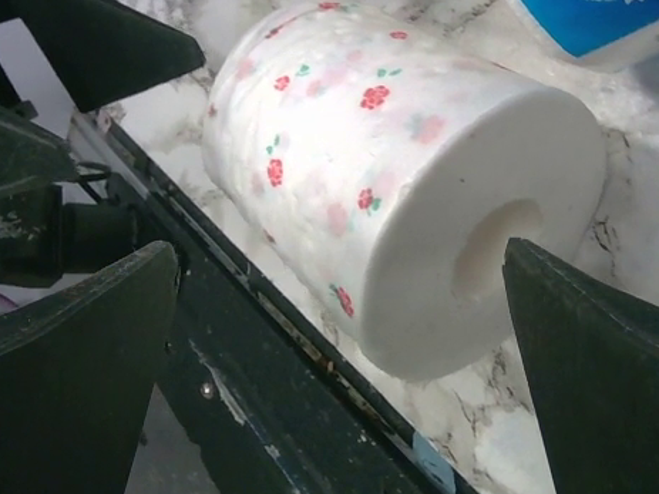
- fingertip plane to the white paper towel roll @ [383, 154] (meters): 0.021
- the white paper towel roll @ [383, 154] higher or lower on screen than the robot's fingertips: higher
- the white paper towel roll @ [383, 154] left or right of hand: right
